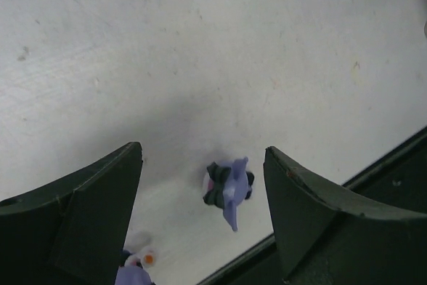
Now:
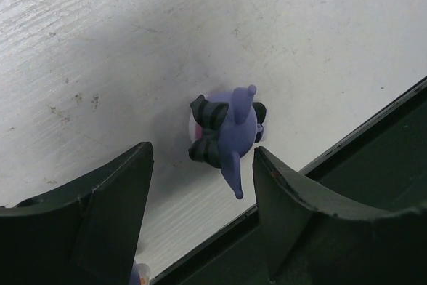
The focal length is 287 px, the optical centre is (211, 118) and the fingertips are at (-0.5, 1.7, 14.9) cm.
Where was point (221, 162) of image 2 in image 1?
[224, 205]
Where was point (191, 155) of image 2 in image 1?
[205, 201]
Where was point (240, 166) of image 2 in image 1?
[236, 210]
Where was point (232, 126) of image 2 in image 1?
[233, 182]
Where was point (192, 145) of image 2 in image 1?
[206, 194]
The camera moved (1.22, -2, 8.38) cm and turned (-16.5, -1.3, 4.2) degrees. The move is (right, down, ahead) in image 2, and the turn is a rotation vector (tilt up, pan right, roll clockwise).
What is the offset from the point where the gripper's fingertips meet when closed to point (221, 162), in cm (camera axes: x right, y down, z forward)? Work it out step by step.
In image 1: (224, 205)
Lens distortion: small
Without the rotation = (224, 205) rotated by (16.5, 1.3, -4.2) degrees = (233, 119)
Disparity in y = 119 - 162 = -43 px
Pixels from centre = 119 - 118 = 1 px
Depth = (focal length * move down - pixels from centre * move ahead) / disparity = (287 * (-2) - 1 * 8.38) / (-43) = (-574 - 8.38) / (-43) = -582.38 / (-43) = 13.5 cm
Right of the camera = (x - centre x) * depth / focal length = (221 - 211) * 13.5 / 287 = 0.5 cm
Down from the camera = (y - centre y) * depth / focal length = (162 - 118) * 13.5 / 287 = 2.1 cm
From the fingertips = (right, down, depth) - fingertips = (0.5, 2.1, 13.5) - (-0.5, 1.7, 14.9) = (1.0, 0.4, -1.4) cm
Would the fingertips close on that exact spot? yes
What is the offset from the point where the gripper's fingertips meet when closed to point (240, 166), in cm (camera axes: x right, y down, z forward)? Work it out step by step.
In image 1: (236, 210)
Lens distortion: small
Without the rotation = (236, 210) rotated by (16.5, 1.3, -4.2) degrees = (245, 122)
Disparity in y = 122 - 166 = -44 px
Pixels from centre = 122 - 118 = 4 px
Depth = (focal length * move down - pixels from centre * move ahead) / disparity = (287 * (-2) - 4 * 8.38) / (-44) = (-574 - 33.52) / (-44) = -607.52 / (-44) = 13.8 cm
Right of the camera = (x - centre x) * depth / focal length = (240 - 211) * 13.8 / 287 = 1.4 cm
Down from the camera = (y - centre y) * depth / focal length = (166 - 118) * 13.8 / 287 = 2.3 cm
From the fingertips = (right, down, depth) - fingertips = (1.4, 2.3, 13.8) - (-0.5, 1.7, 14.9) = (1.9, 0.6, -1.1) cm
Would the fingertips close on that exact spot? yes
